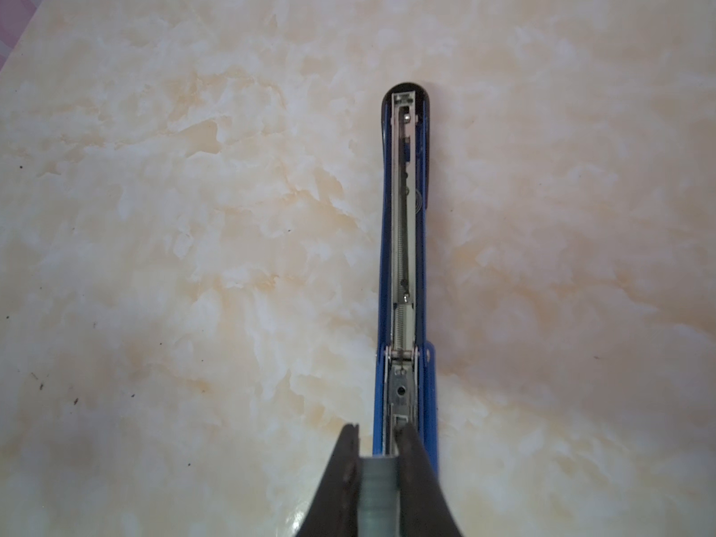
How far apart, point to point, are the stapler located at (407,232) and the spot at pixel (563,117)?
approx. 4.7 inches
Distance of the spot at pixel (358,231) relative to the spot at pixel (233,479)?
approx. 6.1 inches
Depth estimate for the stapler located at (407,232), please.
approx. 6.0 inches
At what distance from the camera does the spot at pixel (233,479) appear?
approx. 7.1 inches
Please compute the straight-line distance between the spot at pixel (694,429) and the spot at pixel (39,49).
approx. 22.4 inches
